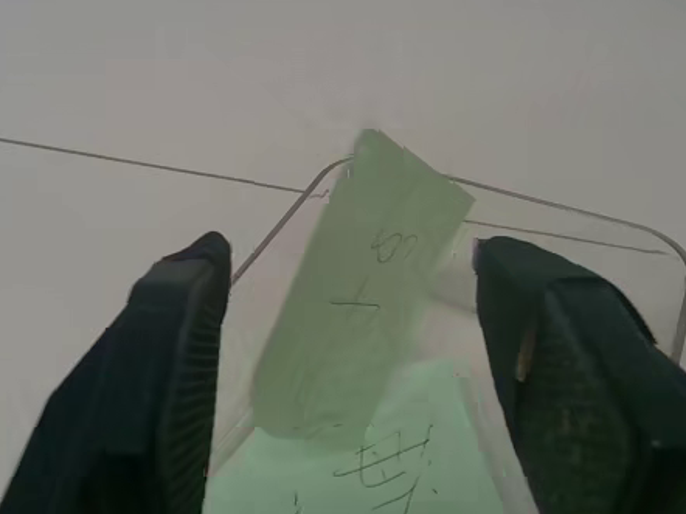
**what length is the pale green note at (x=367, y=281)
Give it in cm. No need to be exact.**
I'd say 8 centimeters.

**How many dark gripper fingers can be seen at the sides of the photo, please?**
Two fingers

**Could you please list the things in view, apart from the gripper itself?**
Pale green pieces of paper with dark handwriting and a thin, curved grey outline can be seen against a whitish surface with thin dark lines.

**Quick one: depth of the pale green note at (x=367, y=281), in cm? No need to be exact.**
It's roughly 17 centimeters from the lens.

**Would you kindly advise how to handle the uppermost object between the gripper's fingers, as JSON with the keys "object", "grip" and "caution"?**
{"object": "upper piece of pale green paper", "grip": "pinch gently by an edge", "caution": "avoid creasing or tearing it"}

